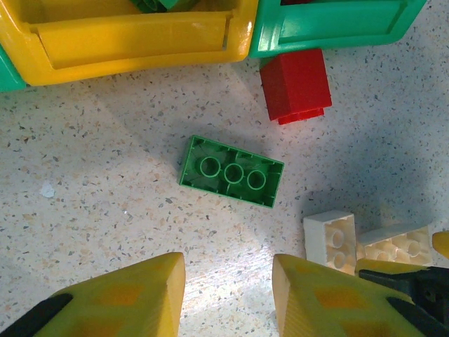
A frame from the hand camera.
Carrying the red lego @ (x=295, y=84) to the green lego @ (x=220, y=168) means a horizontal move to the left in the frame.
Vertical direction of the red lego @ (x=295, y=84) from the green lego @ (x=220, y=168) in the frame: up
